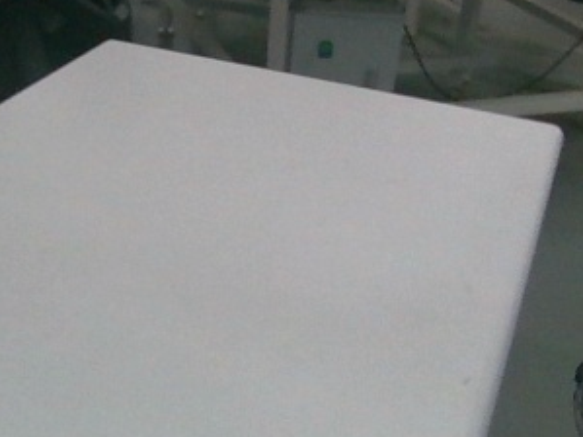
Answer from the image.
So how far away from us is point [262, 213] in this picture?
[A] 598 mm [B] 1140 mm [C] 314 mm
[A]

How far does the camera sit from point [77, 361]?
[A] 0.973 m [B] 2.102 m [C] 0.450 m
[C]

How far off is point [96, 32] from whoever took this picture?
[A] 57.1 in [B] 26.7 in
[A]

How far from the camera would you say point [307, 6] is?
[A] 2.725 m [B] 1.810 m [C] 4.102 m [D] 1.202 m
[B]

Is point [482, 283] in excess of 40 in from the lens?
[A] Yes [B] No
[B]

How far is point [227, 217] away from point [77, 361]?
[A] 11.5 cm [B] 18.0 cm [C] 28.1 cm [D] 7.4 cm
[B]

